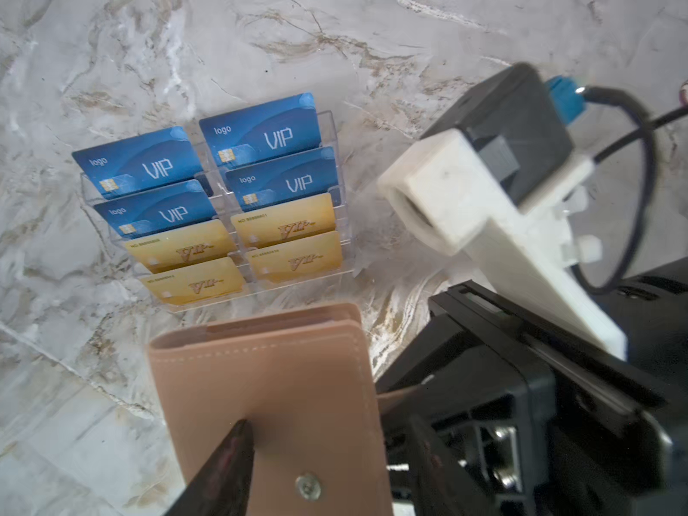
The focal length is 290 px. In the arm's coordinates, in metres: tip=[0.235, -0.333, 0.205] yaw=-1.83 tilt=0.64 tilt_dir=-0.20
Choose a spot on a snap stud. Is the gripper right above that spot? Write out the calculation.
Snap stud: pixel (308, 487)
Spot straight below the gripper: (334, 362)
Offset right in the image ≈ -0.007 m
Offset up in the image ≈ -0.016 m
Image right, in the arm's axes = (cos(yaw), sin(yaw)) = (cos(-1.83), sin(-1.83)) = (-0.256, -0.967)
Image up, in the arm's axes = (-sin(yaw), cos(yaw)) = (0.967, -0.256)
Move = offset right × image right + offset up × image up = -0.007 × (-0.256, -0.967) + (-0.016) × (0.967, -0.256) = (-0.014, 0.011) m
Goal = tip + move = (0.235, -0.333) + (-0.014, 0.011) = (0.221, -0.322) m
Length of the move = √((-0.014)² + 0.011²) = 0.018 m
Lined up (within 0.02 m)? 0.018 < 0.02, so yes
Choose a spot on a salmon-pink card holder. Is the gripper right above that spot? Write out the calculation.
Salmon-pink card holder: pixel (279, 379)
Spot straight below the gripper: (334, 362)
Offset right in the image ≈ -0.014 m
Offset up in the image ≈ 0.019 m (measured parallel to the ground, though from here the point appears below the landing spot)
Image right, in the arm's axes = (cos(yaw), sin(yaw)) = (cos(-1.83), sin(-1.83)) = (-0.256, -0.967)
Image up, in the arm's axes = (-sin(yaw), cos(yaw)) = (0.967, -0.256)
Move = offset right × image right + offset up × image up = -0.014 × (-0.256, -0.967) + 0.019 × (0.967, -0.256) = (0.022, 0.009) m
Goal = tip + move = (0.235, -0.333) + (0.022, 0.009) = (0.257, -0.324) m
Length of the move = √(0.022² + 0.009²) = 0.024 m
Lined up (within 0.02 m)? 0.024 ≥ 0.02, so no
